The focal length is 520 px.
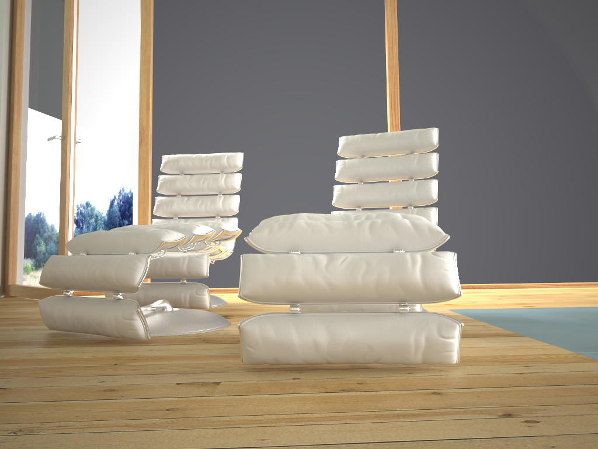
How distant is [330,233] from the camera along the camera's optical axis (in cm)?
144

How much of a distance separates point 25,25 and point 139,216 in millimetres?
1574

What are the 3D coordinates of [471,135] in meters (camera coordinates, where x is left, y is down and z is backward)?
(-1.33, -0.56, -4.00)

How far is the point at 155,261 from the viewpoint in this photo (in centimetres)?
263

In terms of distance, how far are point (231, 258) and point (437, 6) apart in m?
2.53

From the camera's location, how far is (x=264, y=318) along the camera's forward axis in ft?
4.39

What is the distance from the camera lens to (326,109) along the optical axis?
395cm

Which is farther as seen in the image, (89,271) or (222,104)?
(222,104)

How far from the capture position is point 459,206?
3.95 metres

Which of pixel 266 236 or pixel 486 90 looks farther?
pixel 486 90

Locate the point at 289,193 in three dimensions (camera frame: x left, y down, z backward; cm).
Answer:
(7, -12, -389)

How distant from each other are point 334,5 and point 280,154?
1247mm

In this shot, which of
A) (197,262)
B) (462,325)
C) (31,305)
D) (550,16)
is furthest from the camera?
(550,16)

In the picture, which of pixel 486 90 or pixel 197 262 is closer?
pixel 197 262

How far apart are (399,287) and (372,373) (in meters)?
0.23

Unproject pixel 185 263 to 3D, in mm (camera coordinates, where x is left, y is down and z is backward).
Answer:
(571, 276, -2602)

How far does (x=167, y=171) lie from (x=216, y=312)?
1.28 m

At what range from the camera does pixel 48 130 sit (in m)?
3.35

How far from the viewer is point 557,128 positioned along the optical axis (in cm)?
405

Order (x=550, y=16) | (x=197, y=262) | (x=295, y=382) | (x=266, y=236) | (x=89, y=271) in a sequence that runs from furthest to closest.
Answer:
(x=550, y=16) → (x=197, y=262) → (x=89, y=271) → (x=266, y=236) → (x=295, y=382)

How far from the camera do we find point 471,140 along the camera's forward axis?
13.1 ft

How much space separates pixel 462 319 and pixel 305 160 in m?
1.98

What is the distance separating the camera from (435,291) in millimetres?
1294
